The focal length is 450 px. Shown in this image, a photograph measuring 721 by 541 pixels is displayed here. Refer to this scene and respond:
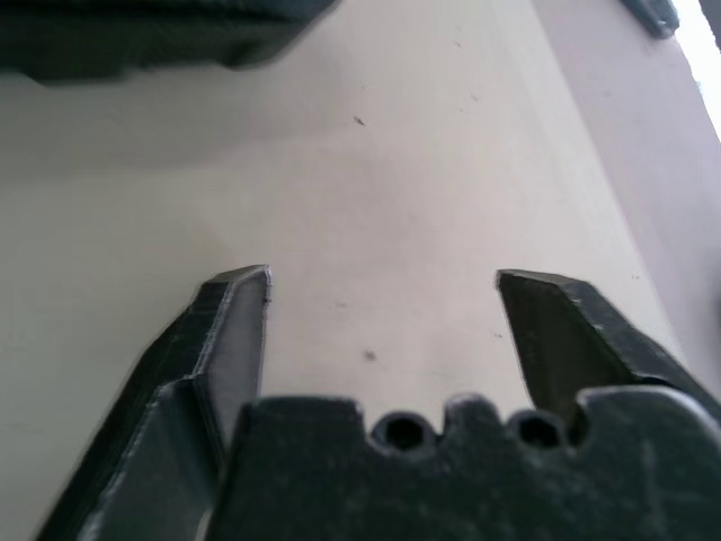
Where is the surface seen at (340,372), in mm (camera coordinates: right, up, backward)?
(-5, -29, -117)

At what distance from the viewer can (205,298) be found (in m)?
0.08

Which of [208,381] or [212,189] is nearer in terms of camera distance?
[208,381]

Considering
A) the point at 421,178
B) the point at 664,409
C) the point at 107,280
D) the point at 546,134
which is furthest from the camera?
the point at 546,134

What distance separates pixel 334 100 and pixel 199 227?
0.220ft

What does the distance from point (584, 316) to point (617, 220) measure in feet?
0.75

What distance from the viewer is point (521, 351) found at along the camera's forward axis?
0.10 meters

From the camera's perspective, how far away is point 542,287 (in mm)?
85

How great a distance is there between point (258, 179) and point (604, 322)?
8.6 cm

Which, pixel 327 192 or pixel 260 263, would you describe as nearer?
pixel 260 263

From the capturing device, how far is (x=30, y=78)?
3.50 inches

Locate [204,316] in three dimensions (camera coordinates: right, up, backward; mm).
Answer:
(-26, -9, -76)

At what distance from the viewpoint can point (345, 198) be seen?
0.14m

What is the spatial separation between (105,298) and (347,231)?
0.07m

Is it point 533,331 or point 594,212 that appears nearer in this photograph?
point 533,331

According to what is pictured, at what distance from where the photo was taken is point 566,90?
26.6 centimetres

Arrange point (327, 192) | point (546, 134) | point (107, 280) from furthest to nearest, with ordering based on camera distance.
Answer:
point (546, 134)
point (327, 192)
point (107, 280)

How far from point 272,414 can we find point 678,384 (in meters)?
0.06

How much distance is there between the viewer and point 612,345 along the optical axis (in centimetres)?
6.5

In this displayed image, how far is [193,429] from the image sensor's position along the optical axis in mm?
65

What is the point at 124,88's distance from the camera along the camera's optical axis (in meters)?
0.10

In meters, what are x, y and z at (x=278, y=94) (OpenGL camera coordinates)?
(-0.023, 0.050, -0.130)

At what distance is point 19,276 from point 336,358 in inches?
2.81
